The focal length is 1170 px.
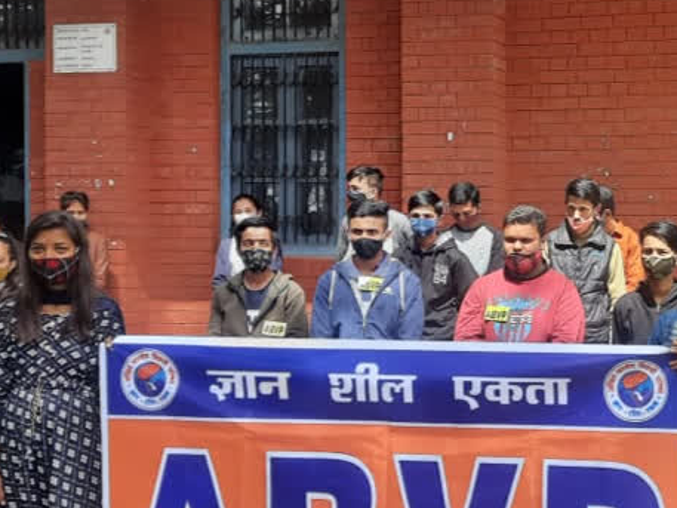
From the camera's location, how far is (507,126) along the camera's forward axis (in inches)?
306

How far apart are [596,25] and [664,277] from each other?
3.23m

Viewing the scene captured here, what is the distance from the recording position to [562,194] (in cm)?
764

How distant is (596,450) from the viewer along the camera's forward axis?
3.72 m

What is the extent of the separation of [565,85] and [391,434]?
4.34 meters

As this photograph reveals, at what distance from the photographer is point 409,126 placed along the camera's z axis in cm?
757

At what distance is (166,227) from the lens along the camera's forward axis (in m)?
8.41

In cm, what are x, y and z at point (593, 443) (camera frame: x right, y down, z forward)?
(82, 61, 372)

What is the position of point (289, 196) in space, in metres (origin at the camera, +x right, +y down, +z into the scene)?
(-0.34, -0.40, 8.25)

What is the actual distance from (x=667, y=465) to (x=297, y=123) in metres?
5.01

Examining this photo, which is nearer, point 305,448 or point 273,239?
point 305,448

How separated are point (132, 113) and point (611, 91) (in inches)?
128

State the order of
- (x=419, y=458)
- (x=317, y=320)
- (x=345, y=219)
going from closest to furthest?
(x=419, y=458)
(x=317, y=320)
(x=345, y=219)

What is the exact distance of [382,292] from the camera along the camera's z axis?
17.8 ft

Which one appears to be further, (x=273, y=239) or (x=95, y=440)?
(x=273, y=239)

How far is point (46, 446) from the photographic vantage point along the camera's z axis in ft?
13.6

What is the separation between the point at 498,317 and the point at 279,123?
3.86 metres

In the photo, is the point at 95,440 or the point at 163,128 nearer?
the point at 95,440

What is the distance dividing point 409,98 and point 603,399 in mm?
4133

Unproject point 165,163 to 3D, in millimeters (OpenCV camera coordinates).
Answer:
(-1229, -641, 8407)

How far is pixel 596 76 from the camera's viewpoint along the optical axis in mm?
7564

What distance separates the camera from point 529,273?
4.79m

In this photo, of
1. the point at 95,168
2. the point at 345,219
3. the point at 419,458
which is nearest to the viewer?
the point at 419,458
